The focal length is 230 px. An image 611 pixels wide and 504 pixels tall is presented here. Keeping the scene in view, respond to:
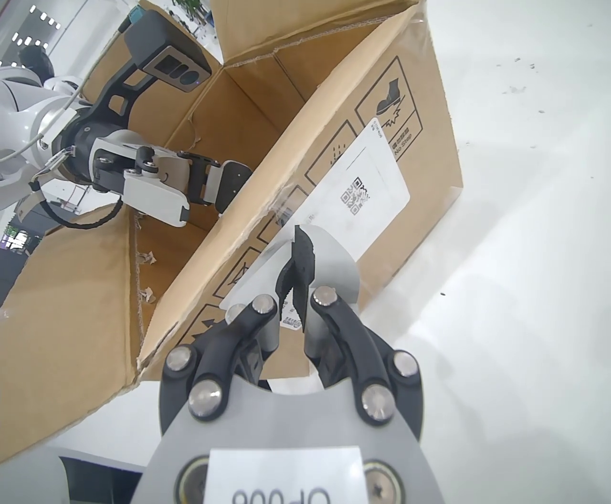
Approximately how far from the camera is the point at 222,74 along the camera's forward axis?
0.31 m

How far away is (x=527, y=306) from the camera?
0.15 m

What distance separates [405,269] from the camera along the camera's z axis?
0.21 metres

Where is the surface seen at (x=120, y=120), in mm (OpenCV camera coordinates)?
(-167, -118, 210)

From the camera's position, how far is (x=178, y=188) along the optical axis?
0.22m

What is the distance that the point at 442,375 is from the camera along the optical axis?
0.16 m

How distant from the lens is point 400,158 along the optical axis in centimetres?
13.9

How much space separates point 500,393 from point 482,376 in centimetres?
1.3

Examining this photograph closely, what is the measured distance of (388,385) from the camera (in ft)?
0.20

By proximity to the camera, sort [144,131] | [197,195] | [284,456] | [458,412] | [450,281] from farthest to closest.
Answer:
1. [144,131]
2. [197,195]
3. [450,281]
4. [458,412]
5. [284,456]

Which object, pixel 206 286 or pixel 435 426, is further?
pixel 435 426

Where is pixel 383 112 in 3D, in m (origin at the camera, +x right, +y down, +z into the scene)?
(0.044, -0.067, 0.114)

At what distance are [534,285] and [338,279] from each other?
0.16 m

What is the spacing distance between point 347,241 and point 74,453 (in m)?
0.57

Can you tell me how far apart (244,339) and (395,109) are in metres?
0.13

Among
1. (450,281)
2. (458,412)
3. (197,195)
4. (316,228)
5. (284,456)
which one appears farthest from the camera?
(197,195)

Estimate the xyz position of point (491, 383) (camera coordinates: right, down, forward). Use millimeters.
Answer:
(133, 95, 143)

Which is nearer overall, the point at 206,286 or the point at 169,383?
the point at 169,383

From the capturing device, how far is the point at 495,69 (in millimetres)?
223

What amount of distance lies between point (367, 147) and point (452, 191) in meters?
0.12

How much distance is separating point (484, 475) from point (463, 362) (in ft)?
0.22

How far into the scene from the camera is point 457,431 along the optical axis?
144 mm

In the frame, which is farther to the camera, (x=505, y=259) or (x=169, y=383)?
(x=505, y=259)
